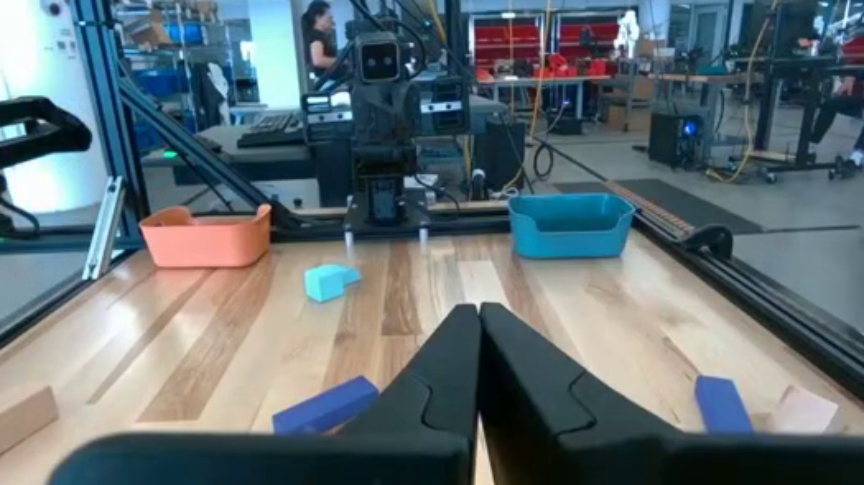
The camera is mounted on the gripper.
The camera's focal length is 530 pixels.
Along the approach direction, how far is the blue block at x=726, y=420 past the fingertips? ~19.6 centimeters.
Please tell me how far I should go up or down in the gripper frame to center on the blue block at x=726, y=420. 18.7 centimeters down.
